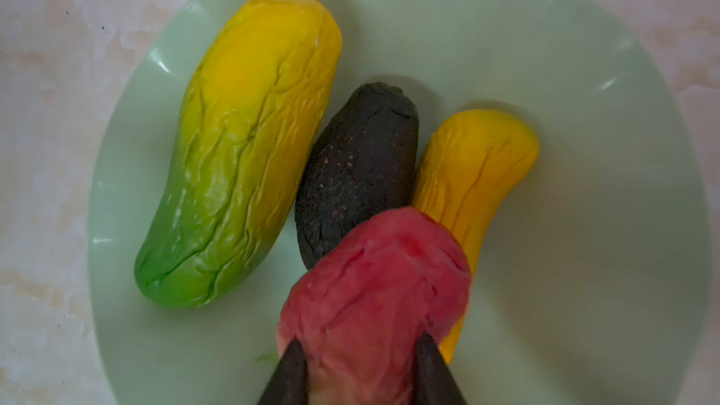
Q: How much left-right adjustment before the fingers are lined up with the pale green fruit bowl near (462, 24)?
A: Right 0.05m.
Q: How deep is the pale green fruit bowl near (462, 24) relative to the fingertips, in the gripper's pointing direction?
A: 0.09m.
Q: In the wrist cam, what up/down offset separates the end effector's pointing axis from the pale green fruit bowl near (462, 24)?
A: Up 0.07m.
